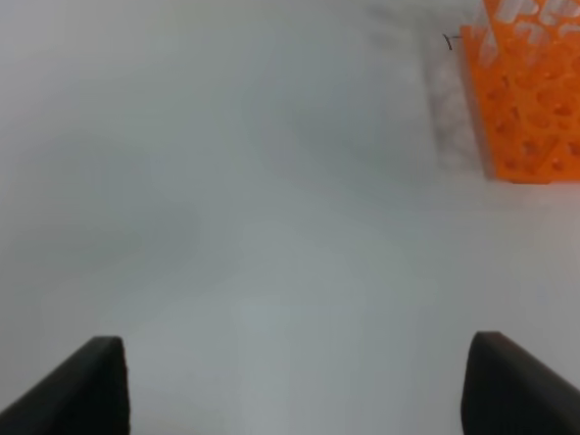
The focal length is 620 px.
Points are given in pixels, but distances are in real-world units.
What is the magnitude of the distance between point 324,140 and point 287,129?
0.029 meters

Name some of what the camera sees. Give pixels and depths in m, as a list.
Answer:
- rack (541, 101): 0.412 m

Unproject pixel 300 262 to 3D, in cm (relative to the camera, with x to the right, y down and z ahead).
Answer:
(0.7, 3.0, 40.6)

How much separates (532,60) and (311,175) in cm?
16.7

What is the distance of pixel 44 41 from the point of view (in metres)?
0.511

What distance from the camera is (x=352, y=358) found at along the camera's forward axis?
0.367m

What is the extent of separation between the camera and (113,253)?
39.9cm

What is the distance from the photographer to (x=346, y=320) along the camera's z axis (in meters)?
0.383

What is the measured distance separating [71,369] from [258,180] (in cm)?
34.5

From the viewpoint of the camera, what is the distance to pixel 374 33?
547 millimetres

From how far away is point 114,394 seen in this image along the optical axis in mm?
112

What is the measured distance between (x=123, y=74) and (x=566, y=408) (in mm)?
461

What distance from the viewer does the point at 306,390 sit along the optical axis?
35.3 cm

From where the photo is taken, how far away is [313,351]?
0.368 metres

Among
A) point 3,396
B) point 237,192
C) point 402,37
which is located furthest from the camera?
point 402,37

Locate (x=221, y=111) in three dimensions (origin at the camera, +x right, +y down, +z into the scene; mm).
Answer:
(-53, -81, 478)

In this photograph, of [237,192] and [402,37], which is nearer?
[237,192]

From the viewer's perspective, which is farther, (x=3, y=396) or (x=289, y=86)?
(x=289, y=86)
